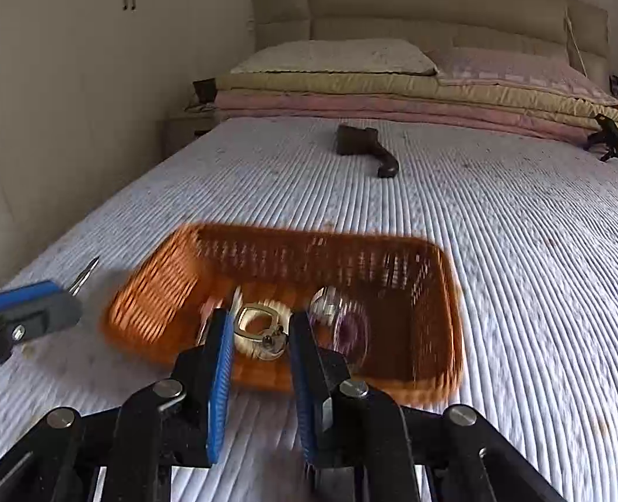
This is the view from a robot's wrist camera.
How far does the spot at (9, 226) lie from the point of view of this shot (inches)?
around 35 inches
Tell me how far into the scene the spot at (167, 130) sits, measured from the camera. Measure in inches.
around 66 inches
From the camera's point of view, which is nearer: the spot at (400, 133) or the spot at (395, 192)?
the spot at (395, 192)
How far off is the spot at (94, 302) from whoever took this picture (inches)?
around 14 inches
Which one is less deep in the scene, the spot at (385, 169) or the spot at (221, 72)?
the spot at (385, 169)
